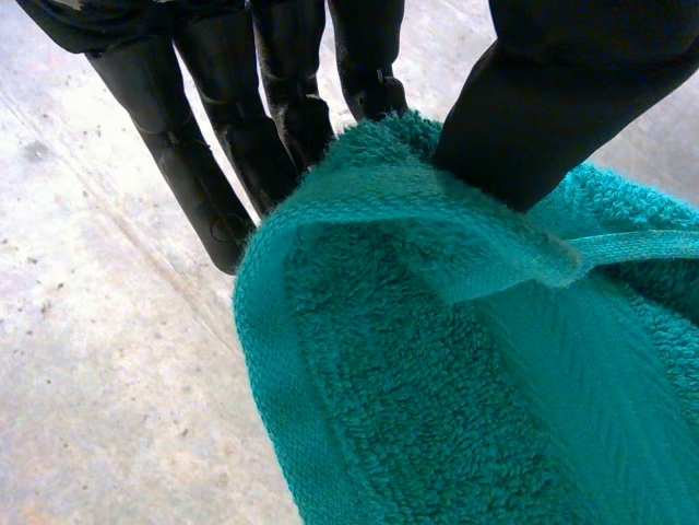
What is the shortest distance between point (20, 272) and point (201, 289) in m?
0.269

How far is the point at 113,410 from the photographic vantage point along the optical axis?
1.977ft

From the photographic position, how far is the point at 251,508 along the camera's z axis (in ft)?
1.932

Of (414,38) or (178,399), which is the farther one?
(414,38)

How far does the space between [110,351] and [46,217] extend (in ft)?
0.865

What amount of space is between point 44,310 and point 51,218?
0.164 m

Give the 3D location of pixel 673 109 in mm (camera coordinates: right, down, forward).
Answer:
(1034, -501, 1362)

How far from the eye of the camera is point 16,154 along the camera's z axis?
0.738 meters

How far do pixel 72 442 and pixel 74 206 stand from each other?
1.266ft

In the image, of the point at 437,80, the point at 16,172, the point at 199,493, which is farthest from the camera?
the point at 437,80

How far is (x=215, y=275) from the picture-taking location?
2.406ft

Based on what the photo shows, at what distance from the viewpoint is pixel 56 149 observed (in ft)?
2.523

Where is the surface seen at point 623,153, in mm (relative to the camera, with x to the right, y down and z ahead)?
(759, -313, 1184)

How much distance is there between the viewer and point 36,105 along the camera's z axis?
0.801 m

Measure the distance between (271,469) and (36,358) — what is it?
37.3 cm

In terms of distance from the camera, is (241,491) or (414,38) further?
(414,38)

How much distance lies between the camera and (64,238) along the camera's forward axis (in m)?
0.696

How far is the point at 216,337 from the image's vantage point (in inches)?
26.99

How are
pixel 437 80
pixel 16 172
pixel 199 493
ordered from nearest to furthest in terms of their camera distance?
pixel 199 493
pixel 16 172
pixel 437 80

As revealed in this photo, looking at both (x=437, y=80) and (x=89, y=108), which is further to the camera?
(x=437, y=80)

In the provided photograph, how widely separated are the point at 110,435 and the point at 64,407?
76 mm

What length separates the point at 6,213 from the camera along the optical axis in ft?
2.263

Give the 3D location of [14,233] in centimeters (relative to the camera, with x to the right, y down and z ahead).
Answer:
(-53.8, -5.2, 68.0)
